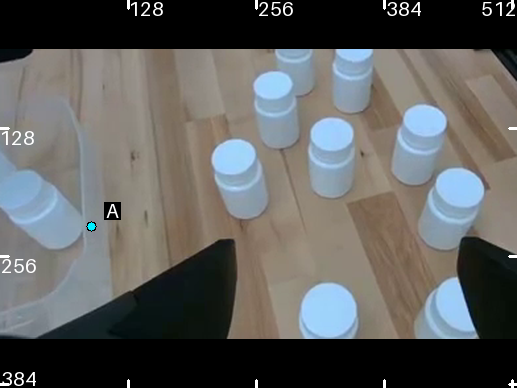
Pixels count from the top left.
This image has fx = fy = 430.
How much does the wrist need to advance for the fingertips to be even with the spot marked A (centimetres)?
approx. 25.4 cm
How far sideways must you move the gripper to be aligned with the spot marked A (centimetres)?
21.3 cm left
